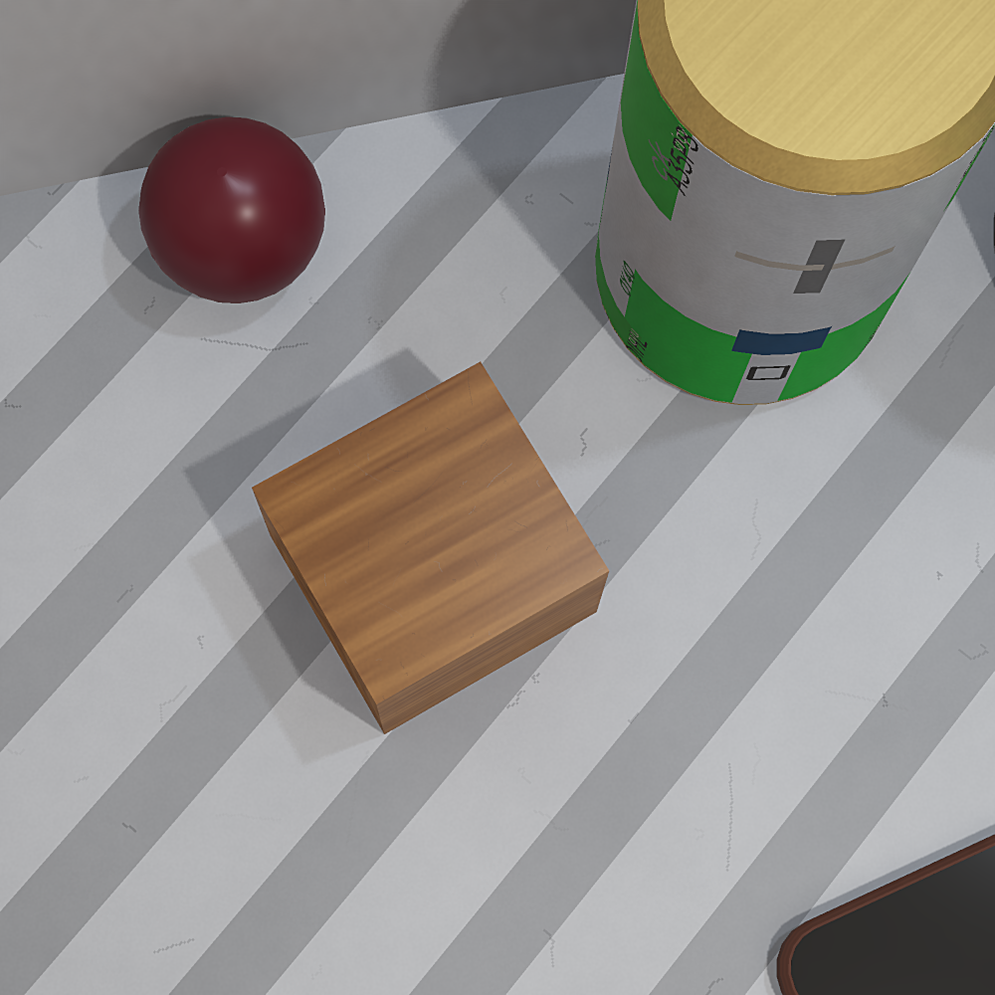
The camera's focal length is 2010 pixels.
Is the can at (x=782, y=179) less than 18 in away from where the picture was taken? Yes.
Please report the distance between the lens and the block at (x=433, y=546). ~16 in.
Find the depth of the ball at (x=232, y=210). ~16 in.
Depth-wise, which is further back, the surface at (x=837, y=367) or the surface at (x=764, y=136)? The surface at (x=837, y=367).
